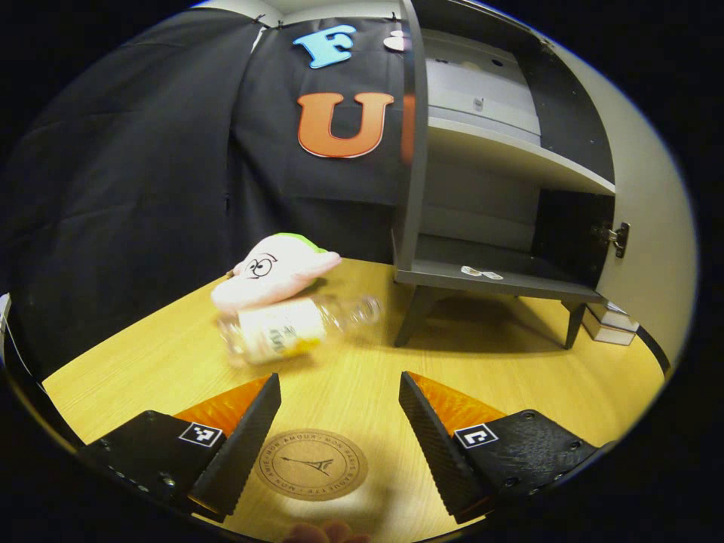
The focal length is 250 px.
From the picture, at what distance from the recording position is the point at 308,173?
0.668 meters

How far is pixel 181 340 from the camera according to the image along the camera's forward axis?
261mm

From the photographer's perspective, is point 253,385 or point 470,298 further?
point 470,298

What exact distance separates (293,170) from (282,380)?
26.63 inches

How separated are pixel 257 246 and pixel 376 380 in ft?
1.102

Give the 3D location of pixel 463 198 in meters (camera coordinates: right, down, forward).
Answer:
(0.226, -0.182, 0.472)

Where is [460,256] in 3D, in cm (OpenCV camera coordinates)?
(15.6, -2.8, 35.5)

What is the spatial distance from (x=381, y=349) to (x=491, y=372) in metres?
0.163

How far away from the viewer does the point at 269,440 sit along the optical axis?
0.155 meters

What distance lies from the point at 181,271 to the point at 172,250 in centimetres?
8.8

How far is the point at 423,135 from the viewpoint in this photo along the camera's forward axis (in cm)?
21.9

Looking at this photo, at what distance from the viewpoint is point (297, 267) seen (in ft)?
1.279

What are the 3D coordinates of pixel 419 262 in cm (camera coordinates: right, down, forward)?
(7.5, -1.4, 30.2)

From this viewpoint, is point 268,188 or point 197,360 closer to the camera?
point 197,360

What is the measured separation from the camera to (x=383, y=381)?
257 mm

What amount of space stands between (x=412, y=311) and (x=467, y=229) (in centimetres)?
30.1

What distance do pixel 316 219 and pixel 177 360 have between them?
1.932 ft

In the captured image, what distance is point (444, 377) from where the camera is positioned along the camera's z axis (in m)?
0.263

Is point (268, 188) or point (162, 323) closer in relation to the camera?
point (162, 323)

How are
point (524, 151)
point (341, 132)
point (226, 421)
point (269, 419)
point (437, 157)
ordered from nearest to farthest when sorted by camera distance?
point (226, 421), point (269, 419), point (524, 151), point (437, 157), point (341, 132)

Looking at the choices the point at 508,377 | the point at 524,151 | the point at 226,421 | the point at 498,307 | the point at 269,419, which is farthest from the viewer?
the point at 498,307

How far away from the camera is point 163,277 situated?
0.566 m

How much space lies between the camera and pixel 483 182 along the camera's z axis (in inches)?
17.61
